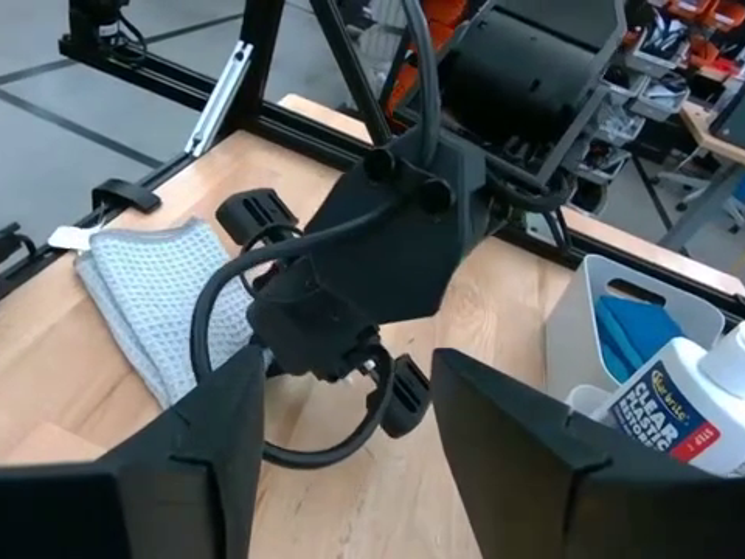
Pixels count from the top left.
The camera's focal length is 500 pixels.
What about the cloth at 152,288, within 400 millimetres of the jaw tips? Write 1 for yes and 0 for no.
1
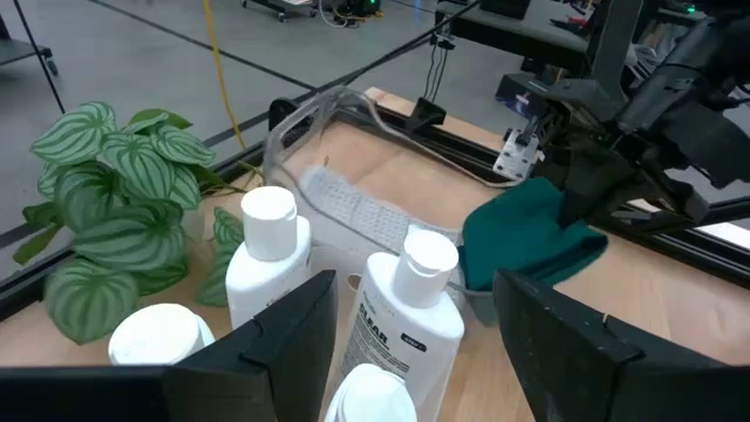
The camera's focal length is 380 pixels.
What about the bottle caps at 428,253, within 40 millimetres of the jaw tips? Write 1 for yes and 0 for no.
0
